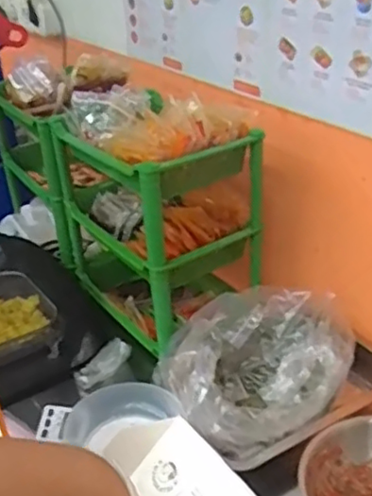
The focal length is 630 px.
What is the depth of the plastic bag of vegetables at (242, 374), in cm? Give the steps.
Edge pixels: (188, 422), (333, 307)
True size ~ 24.8 cm
Size in pixels = sqrt((333 - 188)**2 + (422 - 307)**2) = 185 px
Depth = focal length * true size / size in pixels = 630 * 24.8 / 185 = 84.5 cm
